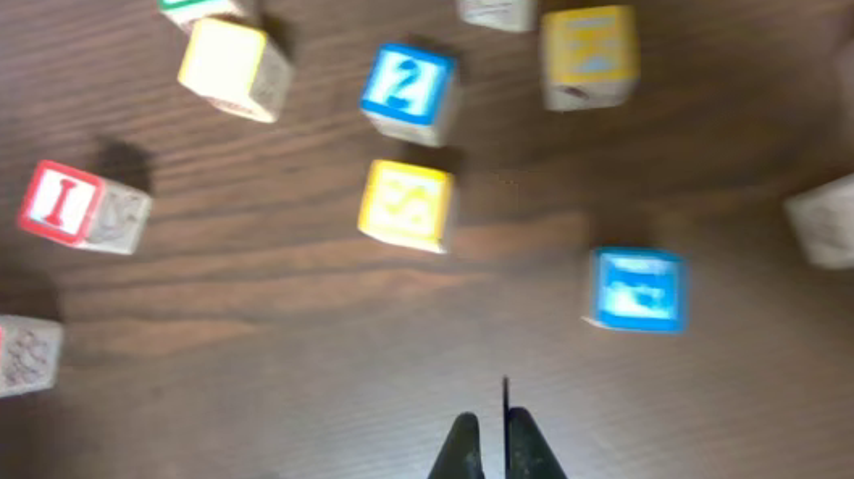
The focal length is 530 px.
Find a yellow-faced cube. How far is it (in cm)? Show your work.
Location: (409, 195)
Endpoints: (363, 197), (452, 214)
Apparent size = √((452 − 363)² + (214 − 197)²) = 91 px
True size ≈ 3.6 cm
Distance from the camera = focal length × true size / apparent size = 530 × 3.6 / 91 = 21.0 cm
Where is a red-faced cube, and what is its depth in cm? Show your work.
Location: (86, 212)
Endpoints: (73, 245), (96, 177)
Apparent size = √((96 − 73)² + (245 − 177)²) = 72 px
True size ≈ 3.0 cm
Distance from the camera = focal length × true size / apparent size = 530 × 3.0 / 72 = 22.1 cm
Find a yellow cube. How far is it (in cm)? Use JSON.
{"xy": [591, 54], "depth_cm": 20.7}
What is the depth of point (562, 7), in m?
0.24
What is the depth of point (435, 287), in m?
0.23
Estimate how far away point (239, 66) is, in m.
0.22
